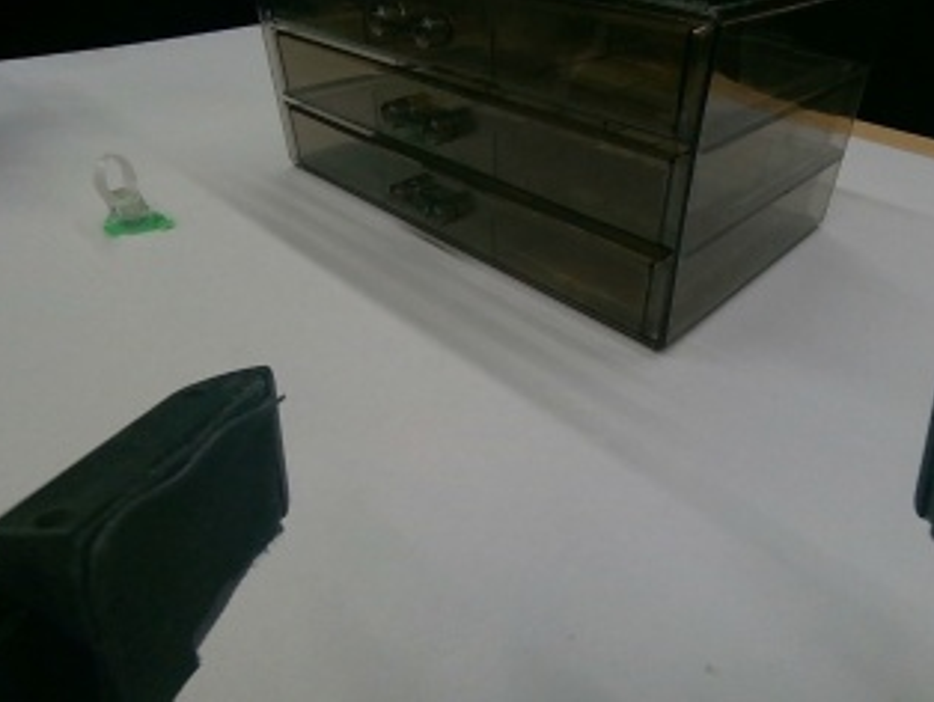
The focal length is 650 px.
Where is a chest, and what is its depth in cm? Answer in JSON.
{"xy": [554, 141], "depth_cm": 21.1}
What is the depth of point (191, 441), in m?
0.07
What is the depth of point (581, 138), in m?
0.20
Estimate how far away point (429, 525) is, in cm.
16.3
